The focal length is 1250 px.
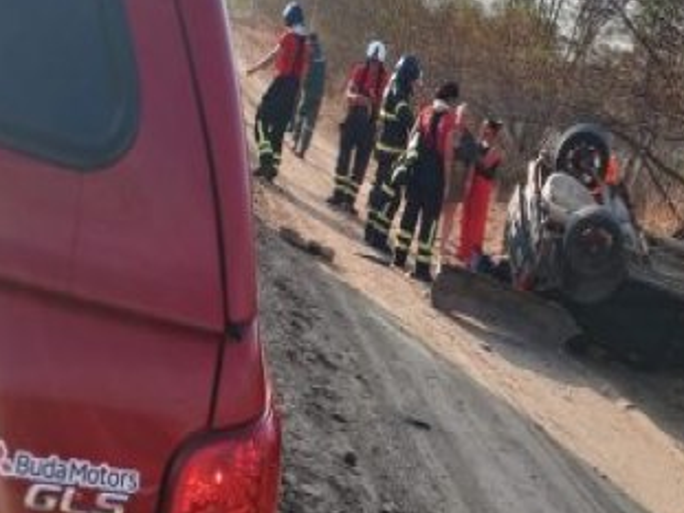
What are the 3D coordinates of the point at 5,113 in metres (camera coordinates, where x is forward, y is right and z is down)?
(1.54, -0.41, -0.17)

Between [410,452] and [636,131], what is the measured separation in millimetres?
10235

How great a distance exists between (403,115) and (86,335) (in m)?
11.3

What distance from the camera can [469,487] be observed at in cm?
604

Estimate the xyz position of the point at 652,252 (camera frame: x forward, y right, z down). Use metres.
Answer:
(9.55, 2.40, -0.03)

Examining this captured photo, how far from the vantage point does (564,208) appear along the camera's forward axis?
32.3 ft

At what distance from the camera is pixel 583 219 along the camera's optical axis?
9.13 m

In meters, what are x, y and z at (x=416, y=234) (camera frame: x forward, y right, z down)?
(11.42, 0.69, -0.20)

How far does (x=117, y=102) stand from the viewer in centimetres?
160

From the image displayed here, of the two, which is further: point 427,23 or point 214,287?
point 427,23

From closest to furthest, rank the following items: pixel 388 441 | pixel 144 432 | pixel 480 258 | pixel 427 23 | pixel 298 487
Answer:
pixel 144 432
pixel 298 487
pixel 388 441
pixel 480 258
pixel 427 23

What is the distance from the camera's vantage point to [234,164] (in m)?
1.64

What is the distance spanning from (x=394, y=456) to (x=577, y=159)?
5043 millimetres

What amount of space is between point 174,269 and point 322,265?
858 centimetres

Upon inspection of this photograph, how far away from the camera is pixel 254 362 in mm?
1652

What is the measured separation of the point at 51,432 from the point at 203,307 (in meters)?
0.24

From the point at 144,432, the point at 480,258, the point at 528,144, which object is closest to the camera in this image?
the point at 144,432

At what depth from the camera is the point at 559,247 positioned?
9.40 metres

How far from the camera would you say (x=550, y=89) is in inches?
748

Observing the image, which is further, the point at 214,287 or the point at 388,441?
the point at 388,441

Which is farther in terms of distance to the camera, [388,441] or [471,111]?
[471,111]

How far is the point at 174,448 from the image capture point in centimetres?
155

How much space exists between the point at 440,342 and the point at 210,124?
23.9 ft
